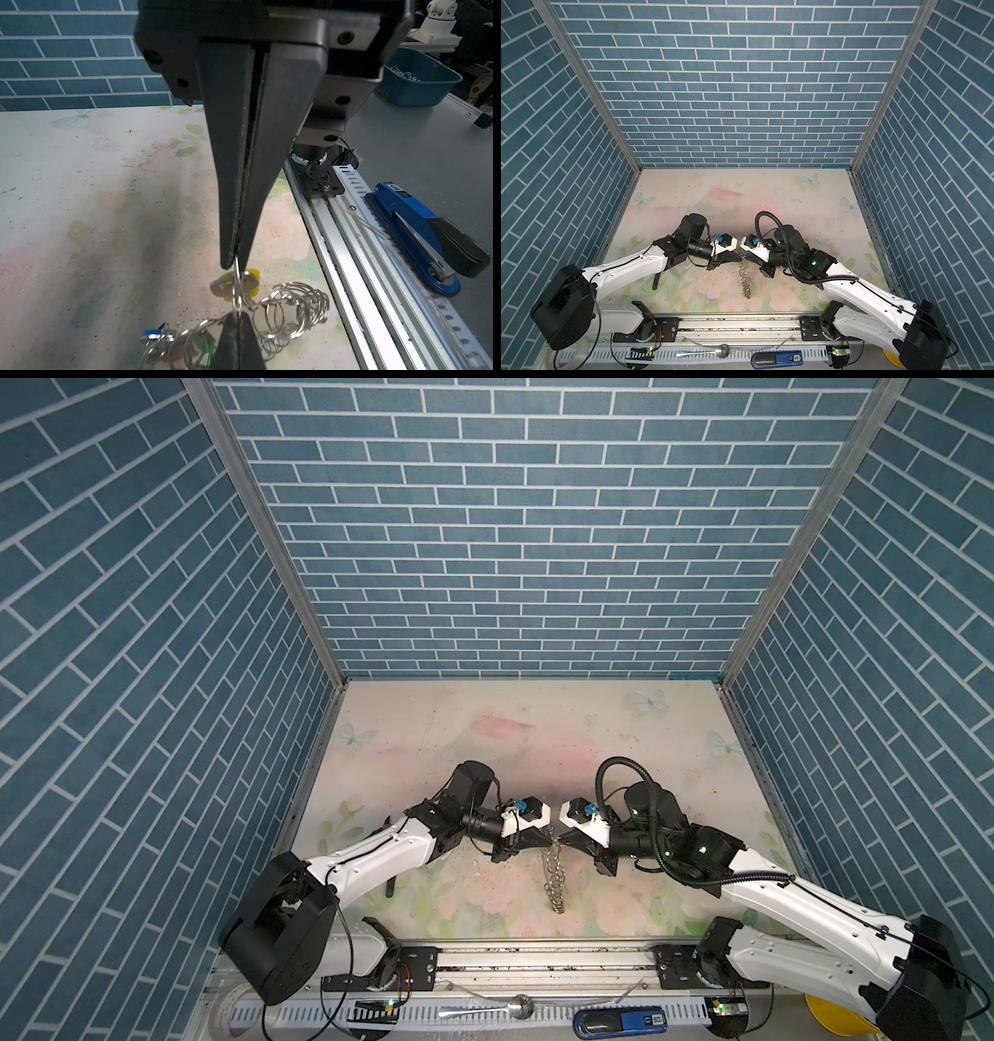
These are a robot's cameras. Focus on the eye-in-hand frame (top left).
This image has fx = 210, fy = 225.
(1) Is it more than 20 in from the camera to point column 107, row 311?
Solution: nope
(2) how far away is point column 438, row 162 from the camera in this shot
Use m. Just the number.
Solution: 0.446
